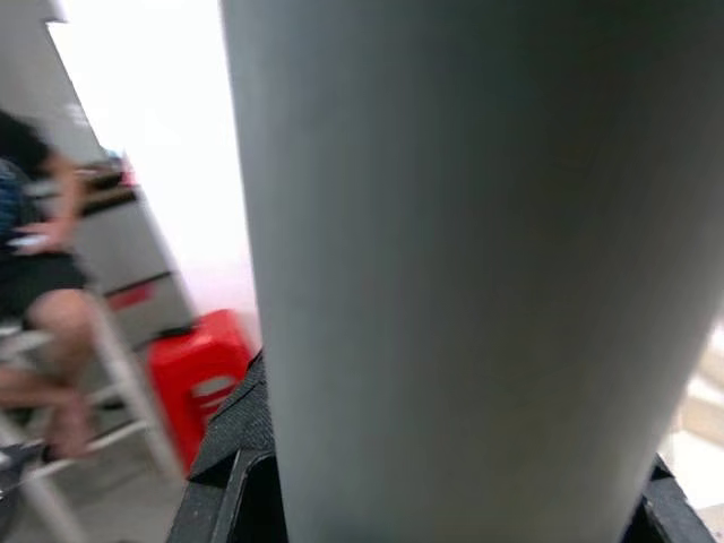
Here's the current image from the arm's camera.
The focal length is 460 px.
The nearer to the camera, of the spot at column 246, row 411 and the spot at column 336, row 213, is the spot at column 336, row 213.
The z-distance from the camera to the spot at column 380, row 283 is 4.6 centimeters.
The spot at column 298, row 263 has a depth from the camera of 5.0 centimeters.
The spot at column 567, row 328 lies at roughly 4.5 centimeters from the camera.
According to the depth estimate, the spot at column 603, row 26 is 3.6 centimeters from the camera.
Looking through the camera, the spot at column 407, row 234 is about 4.4 centimeters away.
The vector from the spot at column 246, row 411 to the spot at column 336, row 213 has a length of 4.3 centimeters.
